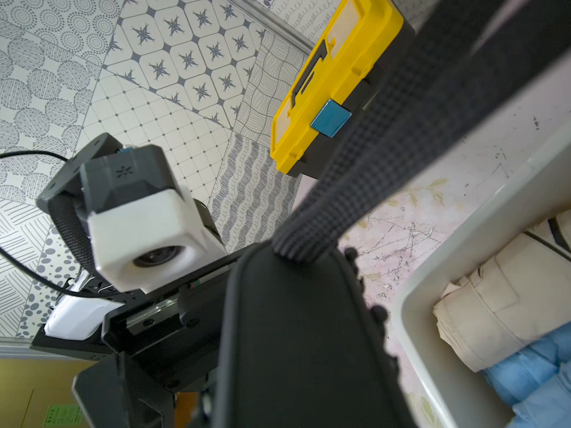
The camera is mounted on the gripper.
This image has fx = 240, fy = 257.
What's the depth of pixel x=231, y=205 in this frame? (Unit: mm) Somewhere near 785mm.
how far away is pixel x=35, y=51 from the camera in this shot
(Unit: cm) Roughly 55.5cm.
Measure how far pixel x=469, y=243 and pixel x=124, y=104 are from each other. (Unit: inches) They're about 30.4in apart.
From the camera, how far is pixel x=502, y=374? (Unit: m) Around 0.179m.
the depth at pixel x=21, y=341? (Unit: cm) Looks like 63.9cm.
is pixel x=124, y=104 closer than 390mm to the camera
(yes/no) no
